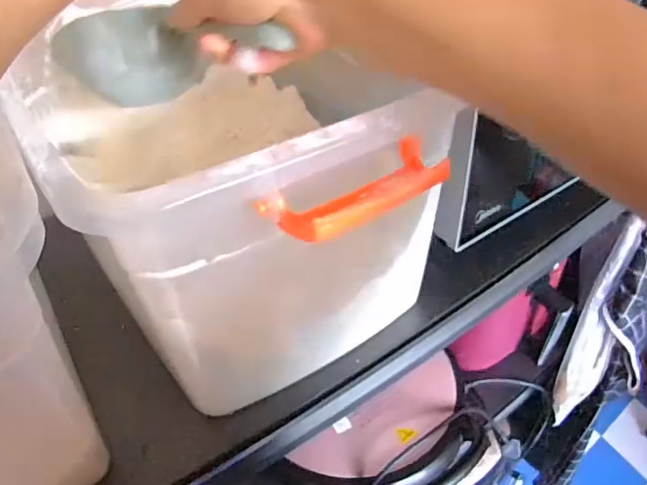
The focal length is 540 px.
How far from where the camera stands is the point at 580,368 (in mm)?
798

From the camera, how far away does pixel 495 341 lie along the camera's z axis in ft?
2.54

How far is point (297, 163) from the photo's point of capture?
0.802ft

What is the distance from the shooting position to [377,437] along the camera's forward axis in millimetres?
640

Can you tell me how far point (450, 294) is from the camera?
464 millimetres

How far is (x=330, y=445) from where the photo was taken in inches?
24.85

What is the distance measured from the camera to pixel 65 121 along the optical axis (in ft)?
1.77

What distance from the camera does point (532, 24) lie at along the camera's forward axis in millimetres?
191
